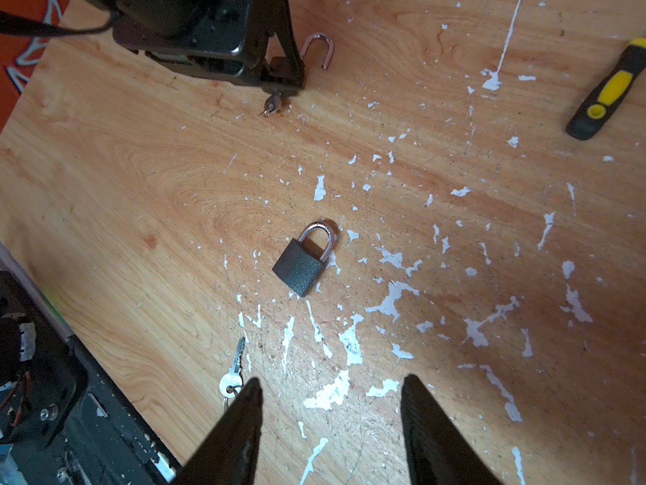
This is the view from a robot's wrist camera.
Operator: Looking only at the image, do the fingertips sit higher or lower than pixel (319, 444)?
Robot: In the image, the fingertips appear higher than pixel (319, 444).
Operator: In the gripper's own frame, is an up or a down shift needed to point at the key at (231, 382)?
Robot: Move down.
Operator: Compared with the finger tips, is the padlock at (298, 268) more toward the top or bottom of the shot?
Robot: The padlock at (298, 268) is nearer the top of the shot than the finger tips.
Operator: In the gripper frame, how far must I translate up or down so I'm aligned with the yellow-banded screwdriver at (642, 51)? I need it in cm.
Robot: A correction of 10.5 cm up.
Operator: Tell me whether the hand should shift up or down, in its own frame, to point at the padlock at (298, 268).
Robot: You'd move down.
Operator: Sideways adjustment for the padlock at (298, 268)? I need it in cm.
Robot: Best guess: 2.3 cm left.
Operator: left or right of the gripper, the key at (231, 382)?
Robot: I'm going with left.
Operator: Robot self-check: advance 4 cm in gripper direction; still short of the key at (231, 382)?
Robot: yep
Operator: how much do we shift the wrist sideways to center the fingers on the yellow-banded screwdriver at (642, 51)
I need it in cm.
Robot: From here, 18.0 cm right.
